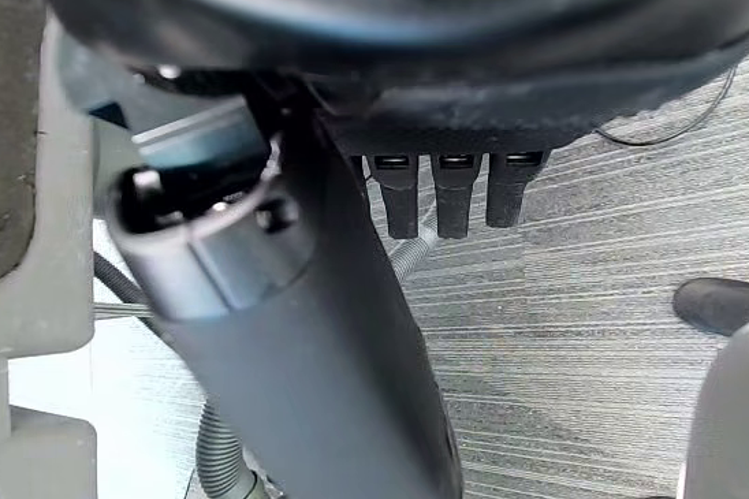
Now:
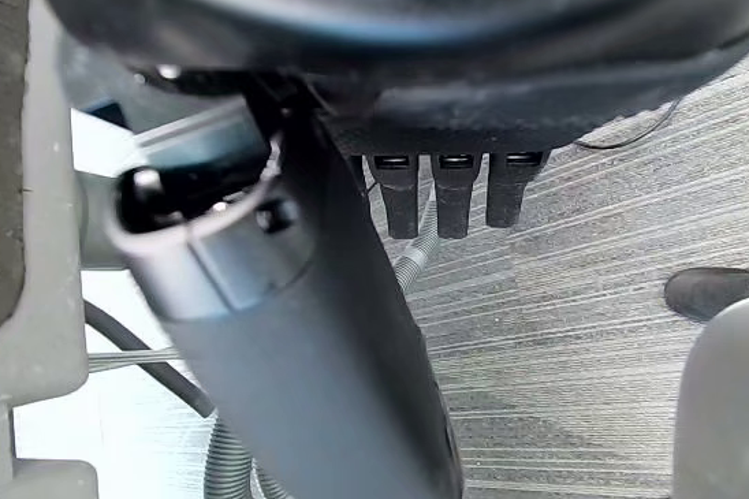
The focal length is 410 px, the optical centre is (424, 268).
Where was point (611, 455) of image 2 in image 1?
[597, 452]
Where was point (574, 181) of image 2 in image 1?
[597, 175]
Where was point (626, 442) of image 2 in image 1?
[614, 440]
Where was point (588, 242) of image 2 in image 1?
[602, 240]
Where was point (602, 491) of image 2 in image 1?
[582, 484]
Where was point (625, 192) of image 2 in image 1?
[647, 192]
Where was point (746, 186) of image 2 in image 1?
out of view
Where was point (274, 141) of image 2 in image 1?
on the gripper
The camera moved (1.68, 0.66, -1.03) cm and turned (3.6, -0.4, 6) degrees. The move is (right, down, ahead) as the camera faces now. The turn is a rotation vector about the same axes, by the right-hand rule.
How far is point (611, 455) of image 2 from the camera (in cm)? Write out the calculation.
Match in image 1: (597, 452)
Lens distortion: small
With the camera's turn undone = (597, 452) rotated by (-3.6, 0.4, -6) degrees = (626, 464)
Parallax in x = 626 - 611 = 15 px
Pixels from centre = 626 - 424 = 202 px
Depth = (focal length × move right - pixels from centre × move ahead) / parallax = (410 × 1.68 - 202 × (-1.03)) / 15 = (688.8 - (-208.06)) / 15 = 896.86 / 15 = 59.8 cm
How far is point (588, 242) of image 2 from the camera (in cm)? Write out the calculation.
Match in image 1: (602, 240)
Lens distortion: small
With the camera's turn undone = (602, 240) rotated by (-3.6, 0.4, -6) degrees = (602, 247)
Parallax in x = 602 - 588 = 14 px
Pixels from centre = 602 - 424 = 178 px
Depth = (focal length × move right - pixels from centre × move ahead) / parallax = (410 × 1.68 - 178 × (-1.03)) / 14 = (688.8 - (-183.34)) / 14 = 872.14 / 14 = 62.3 cm
